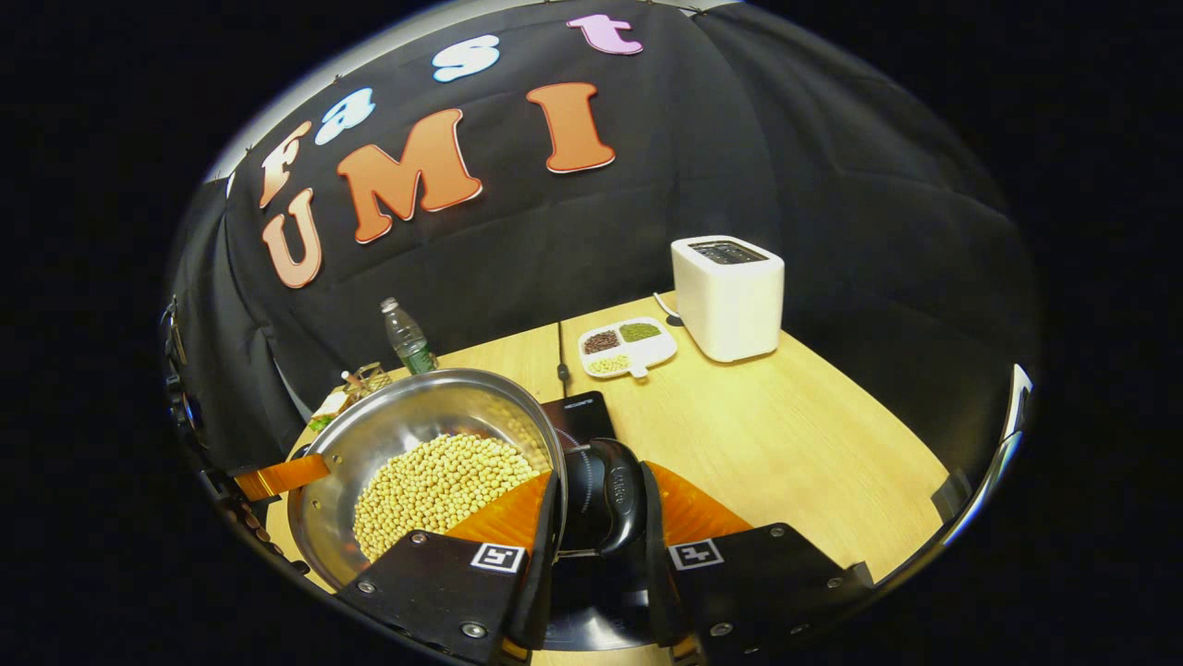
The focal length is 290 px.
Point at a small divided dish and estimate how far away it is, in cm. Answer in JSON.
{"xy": [617, 357], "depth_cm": 44.6}
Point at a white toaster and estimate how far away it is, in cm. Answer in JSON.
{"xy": [728, 274], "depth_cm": 30.0}
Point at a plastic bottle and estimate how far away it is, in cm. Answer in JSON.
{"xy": [404, 334], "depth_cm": 42.6}
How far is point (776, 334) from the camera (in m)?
0.345
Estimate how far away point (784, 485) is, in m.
0.201
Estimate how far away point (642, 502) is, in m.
0.102
